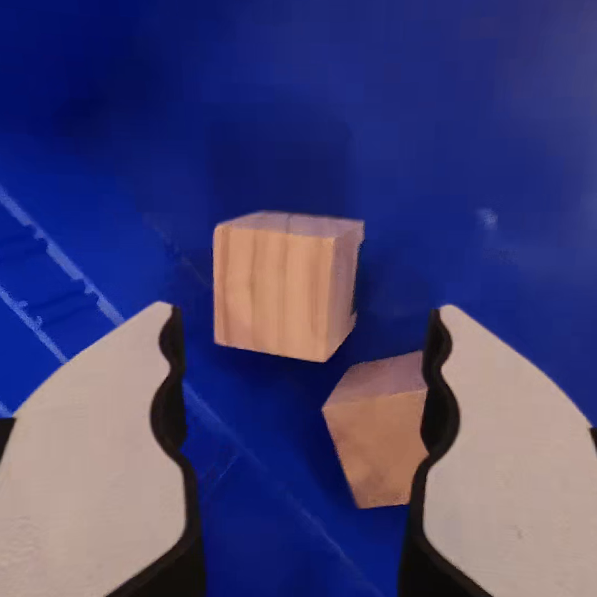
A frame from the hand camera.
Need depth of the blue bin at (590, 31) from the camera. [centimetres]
16.8
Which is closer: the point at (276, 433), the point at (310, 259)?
point at (310, 259)
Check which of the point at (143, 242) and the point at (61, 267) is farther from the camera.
point at (143, 242)
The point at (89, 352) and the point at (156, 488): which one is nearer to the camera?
point at (156, 488)
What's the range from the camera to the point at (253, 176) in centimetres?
21.2
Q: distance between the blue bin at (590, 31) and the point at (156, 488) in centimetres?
17.0
